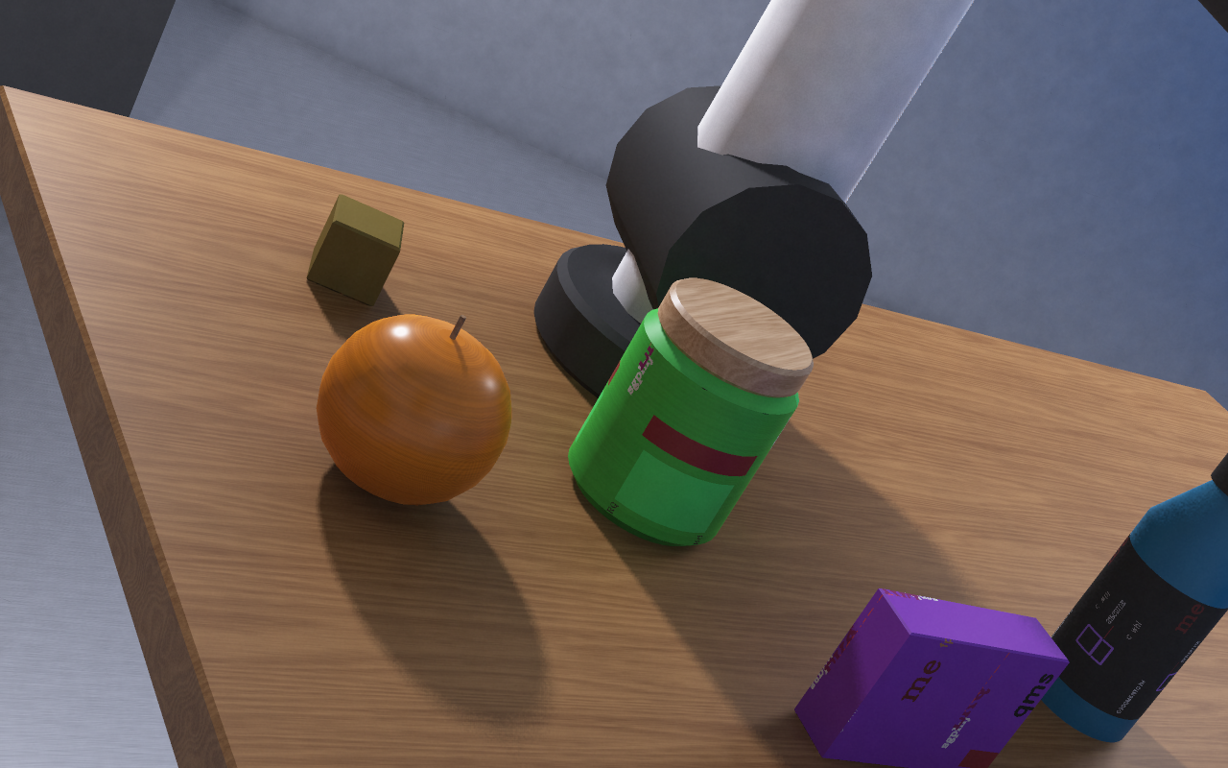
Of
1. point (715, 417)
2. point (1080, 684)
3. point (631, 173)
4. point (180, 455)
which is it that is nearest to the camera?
point (180, 455)

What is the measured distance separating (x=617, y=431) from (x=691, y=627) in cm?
9.1

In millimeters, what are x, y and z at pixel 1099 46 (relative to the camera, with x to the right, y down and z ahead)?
(1090, -756, 3842)

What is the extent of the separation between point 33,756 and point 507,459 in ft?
3.643

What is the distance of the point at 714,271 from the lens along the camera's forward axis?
0.814m

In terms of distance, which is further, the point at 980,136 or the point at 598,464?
the point at 980,136

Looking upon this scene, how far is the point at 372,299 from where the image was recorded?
811mm

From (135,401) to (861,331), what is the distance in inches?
22.96

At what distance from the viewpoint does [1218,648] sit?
96.5 cm

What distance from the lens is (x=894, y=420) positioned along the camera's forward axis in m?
1.019

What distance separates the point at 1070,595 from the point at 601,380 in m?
0.291

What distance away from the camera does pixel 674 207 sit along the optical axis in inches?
32.16

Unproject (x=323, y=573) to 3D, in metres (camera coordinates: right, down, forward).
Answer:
(-0.105, 0.069, 0.620)

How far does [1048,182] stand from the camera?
3.996 metres

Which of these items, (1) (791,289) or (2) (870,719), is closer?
(2) (870,719)

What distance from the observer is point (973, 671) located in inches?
26.63

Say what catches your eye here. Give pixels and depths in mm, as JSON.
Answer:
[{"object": "jar", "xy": [690, 413], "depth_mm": 720}]

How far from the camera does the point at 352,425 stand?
2.117ft
